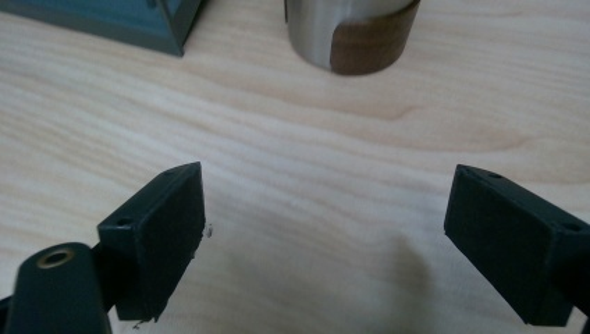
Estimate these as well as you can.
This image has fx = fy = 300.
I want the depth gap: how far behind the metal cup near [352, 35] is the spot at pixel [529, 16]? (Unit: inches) ~1.8in
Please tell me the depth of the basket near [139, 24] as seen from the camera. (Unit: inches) ~6.3in
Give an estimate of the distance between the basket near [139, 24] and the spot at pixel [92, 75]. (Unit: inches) ~1.5in
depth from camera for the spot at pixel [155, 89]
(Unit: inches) ~6.1in
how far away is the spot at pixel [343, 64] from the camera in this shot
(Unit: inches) ~6.0in
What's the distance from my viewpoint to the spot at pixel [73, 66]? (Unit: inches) ~6.5in
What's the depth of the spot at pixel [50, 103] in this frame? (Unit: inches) ~6.0in
